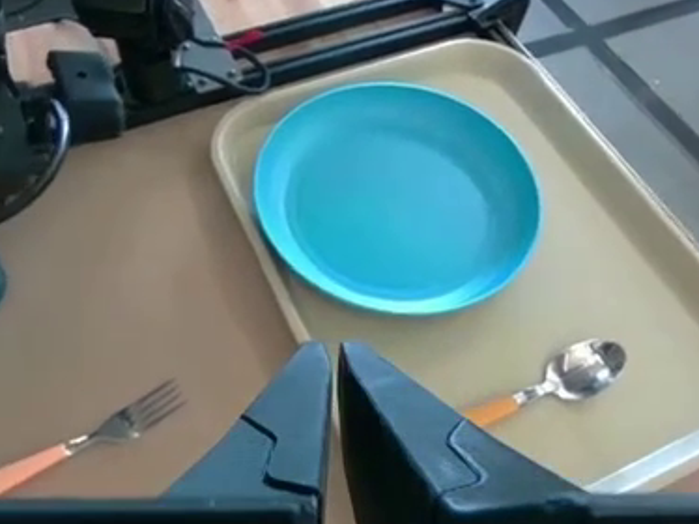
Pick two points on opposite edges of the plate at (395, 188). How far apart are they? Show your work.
True size ≈ 25.2 cm
Opposite edges: (255, 198), (539, 198)
Apparent size = 539 - 255 = 284 px
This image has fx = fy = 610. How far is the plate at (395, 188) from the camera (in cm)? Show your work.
Depth = focal length × true size / apparent size = 610 × 25.2 / 284 = 54.1 cm
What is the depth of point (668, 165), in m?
1.84
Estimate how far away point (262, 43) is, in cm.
66.1
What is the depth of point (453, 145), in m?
0.59
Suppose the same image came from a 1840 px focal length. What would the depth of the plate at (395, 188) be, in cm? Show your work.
Depth = focal length × true size / apparent size = 1840 × 25.2 / 284 = 163.3 cm
